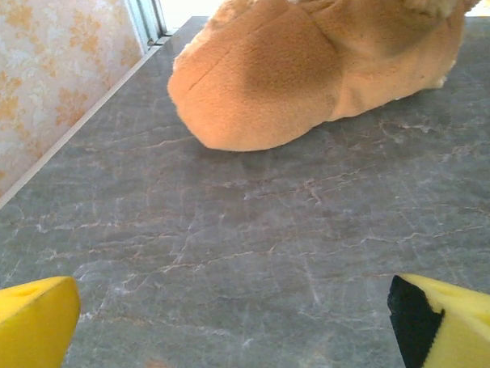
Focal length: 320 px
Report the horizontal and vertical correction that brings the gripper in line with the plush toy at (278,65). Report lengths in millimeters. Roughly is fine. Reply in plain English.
It needs 27 mm right and 48 mm up.
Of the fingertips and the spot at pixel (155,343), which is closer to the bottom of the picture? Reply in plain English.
The spot at pixel (155,343) is nearer the bottom of the picture than the fingertips.
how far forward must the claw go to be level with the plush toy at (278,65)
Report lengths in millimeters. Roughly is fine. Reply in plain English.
That'd be 130 mm.
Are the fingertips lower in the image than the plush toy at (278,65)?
Yes.
